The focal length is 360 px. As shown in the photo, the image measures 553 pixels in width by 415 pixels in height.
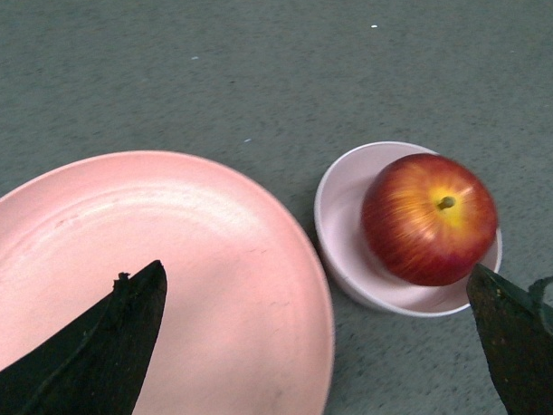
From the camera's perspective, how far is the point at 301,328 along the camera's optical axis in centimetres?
21.2

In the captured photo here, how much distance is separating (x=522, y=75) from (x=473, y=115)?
0.099 meters

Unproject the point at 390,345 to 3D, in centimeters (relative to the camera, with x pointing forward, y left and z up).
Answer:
(23.1, -7.4, -8.9)

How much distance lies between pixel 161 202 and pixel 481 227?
198 millimetres

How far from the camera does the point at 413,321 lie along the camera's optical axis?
24.0 cm

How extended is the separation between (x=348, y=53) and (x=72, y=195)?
287 millimetres

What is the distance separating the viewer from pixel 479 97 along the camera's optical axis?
0.357 m

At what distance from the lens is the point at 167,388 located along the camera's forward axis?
7.82 inches

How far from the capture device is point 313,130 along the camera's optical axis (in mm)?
311

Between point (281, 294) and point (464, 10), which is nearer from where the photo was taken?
point (281, 294)

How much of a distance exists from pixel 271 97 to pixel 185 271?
0.176 metres

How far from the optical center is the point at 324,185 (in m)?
0.226

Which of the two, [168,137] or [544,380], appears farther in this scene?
[168,137]

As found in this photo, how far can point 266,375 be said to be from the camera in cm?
20.7

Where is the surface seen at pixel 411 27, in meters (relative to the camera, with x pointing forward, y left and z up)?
(0.402, -0.151, 0.201)

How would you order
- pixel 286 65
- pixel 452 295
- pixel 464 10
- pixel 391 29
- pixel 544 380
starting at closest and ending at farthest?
pixel 544 380
pixel 452 295
pixel 286 65
pixel 391 29
pixel 464 10

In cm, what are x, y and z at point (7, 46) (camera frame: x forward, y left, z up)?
(32.0, 23.8, 14.2)

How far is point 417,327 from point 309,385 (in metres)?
0.090

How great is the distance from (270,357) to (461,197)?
0.141m

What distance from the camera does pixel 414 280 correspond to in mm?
203

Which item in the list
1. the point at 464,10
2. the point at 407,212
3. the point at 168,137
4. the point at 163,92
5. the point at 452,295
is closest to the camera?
the point at 407,212

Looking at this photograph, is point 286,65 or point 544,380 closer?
point 544,380

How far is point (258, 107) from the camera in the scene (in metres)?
0.317
